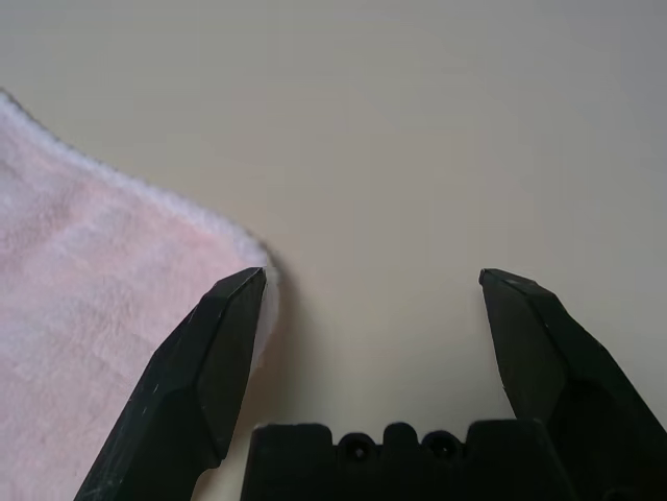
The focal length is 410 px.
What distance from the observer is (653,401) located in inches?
5.04

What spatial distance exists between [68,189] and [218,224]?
0.062m

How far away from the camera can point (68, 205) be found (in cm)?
16.0

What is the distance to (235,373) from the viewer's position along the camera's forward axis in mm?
96

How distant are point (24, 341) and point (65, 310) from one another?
15 mm

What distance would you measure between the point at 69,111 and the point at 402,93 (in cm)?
16.4

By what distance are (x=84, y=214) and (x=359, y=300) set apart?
0.365 ft

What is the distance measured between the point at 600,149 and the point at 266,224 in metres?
0.155

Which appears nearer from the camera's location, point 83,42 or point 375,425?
point 375,425

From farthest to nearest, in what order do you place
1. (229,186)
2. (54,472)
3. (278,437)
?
1. (229,186)
2. (54,472)
3. (278,437)

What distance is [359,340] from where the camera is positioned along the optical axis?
13.9cm

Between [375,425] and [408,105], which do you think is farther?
[408,105]

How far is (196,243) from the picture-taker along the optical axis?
0.517ft

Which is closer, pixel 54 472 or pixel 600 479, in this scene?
pixel 600 479

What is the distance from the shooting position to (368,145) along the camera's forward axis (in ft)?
0.613

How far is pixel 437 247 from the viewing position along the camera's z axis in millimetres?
158

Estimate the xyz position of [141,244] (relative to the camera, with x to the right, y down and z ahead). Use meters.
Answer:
(-0.071, -0.002, 0.156)

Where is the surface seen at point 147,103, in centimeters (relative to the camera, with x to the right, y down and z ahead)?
(-8.9, -7.2, 20.1)

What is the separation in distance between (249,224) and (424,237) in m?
0.070

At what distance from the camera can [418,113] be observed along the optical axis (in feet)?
0.651

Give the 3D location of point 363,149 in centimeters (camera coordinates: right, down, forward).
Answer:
(1.6, -4.5, 18.6)

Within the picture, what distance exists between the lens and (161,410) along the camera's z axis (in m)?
0.069

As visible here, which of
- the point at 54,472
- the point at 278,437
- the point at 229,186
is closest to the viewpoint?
the point at 278,437
